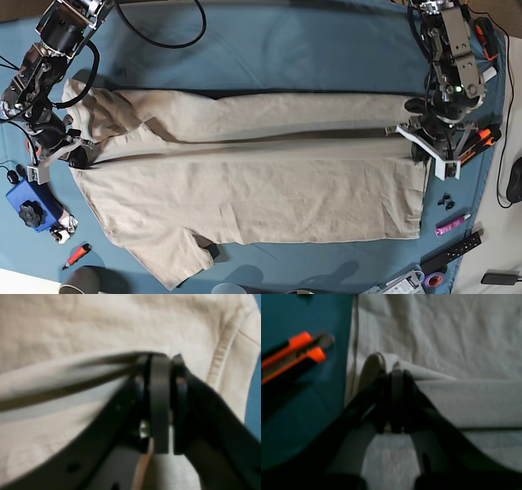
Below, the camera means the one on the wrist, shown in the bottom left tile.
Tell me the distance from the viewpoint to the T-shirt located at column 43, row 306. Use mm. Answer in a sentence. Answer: Along the camera's viewing axis, the T-shirt located at column 43, row 306 is 192 mm out.
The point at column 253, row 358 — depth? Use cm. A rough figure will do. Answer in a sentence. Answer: Seen from the camera, the point at column 253, row 358 lies at a depth of 13 cm.
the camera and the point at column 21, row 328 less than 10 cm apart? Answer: no
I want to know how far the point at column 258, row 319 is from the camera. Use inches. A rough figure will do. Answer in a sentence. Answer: The point at column 258, row 319 is at a depth of 5 in.
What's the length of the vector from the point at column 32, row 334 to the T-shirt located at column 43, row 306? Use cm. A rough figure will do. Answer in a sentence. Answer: As the crow flies, the point at column 32, row 334 to the T-shirt located at column 43, row 306 is 2 cm.
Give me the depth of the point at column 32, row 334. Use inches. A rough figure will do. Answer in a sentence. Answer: The point at column 32, row 334 is at a depth of 8 in.
